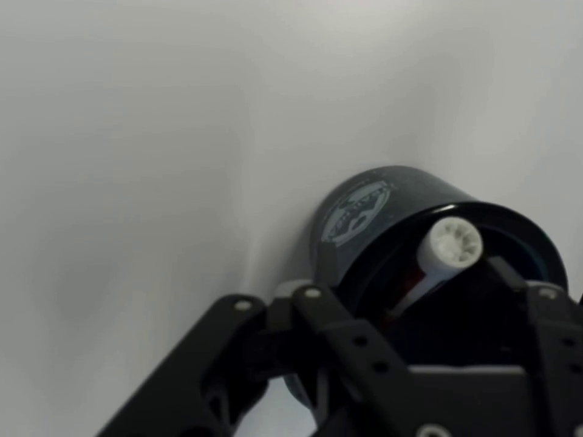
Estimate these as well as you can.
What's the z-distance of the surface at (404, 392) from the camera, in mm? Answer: The camera is 77 mm from the surface at (404, 392).
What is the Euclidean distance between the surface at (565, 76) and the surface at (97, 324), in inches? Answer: It's about 11.6 in.
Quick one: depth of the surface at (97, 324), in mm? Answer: I'd say 254 mm.
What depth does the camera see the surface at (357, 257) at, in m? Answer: Roughly 0.182 m.
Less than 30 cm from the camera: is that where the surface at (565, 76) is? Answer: yes
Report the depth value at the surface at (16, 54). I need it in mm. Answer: The camera is 209 mm from the surface at (16, 54).
